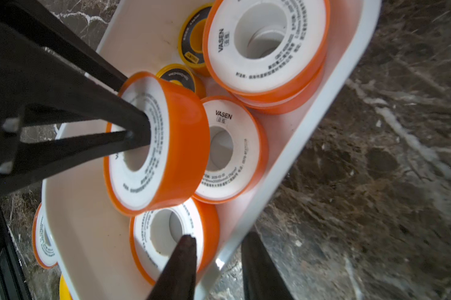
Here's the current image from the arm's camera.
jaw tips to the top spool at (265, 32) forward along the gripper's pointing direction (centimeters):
7.5
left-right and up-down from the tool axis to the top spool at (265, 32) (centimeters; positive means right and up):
[2.8, 8.0]
